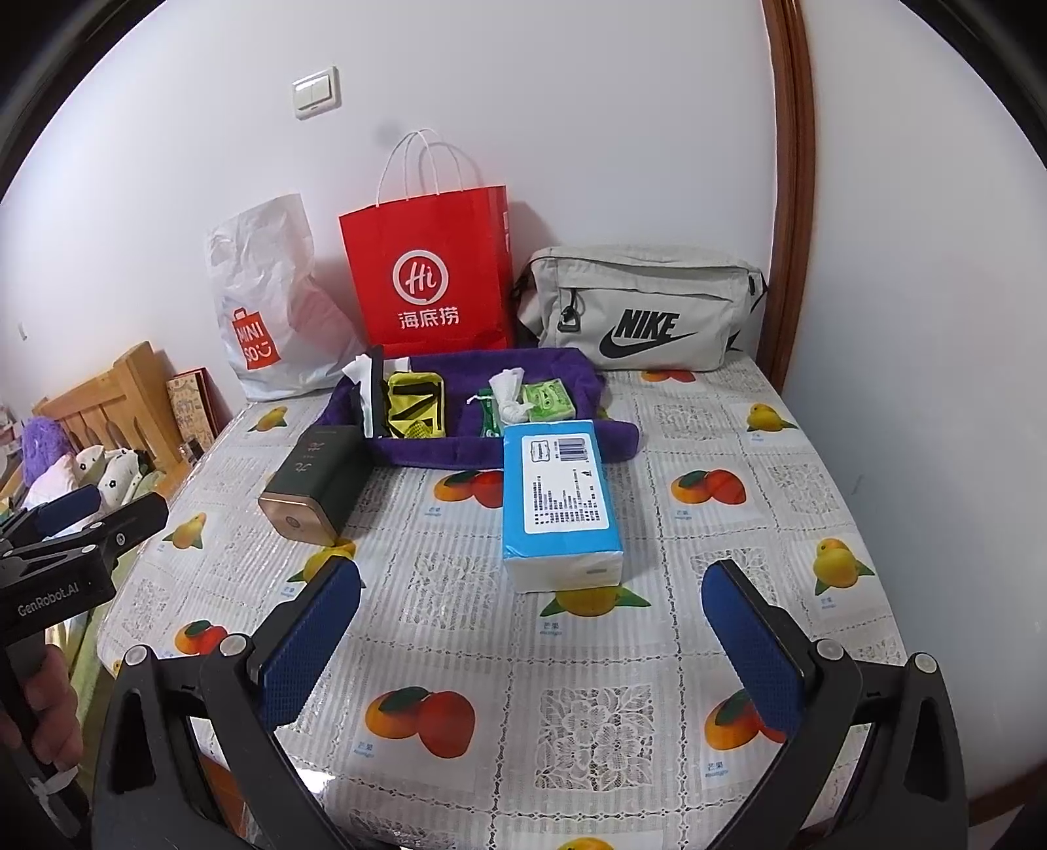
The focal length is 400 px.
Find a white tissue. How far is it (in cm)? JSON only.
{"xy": [507, 385], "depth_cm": 48.3}
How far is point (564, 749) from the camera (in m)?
0.21
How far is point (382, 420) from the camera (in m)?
0.46
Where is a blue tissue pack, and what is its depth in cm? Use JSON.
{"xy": [561, 541], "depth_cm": 28.7}
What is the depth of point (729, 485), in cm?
39.0
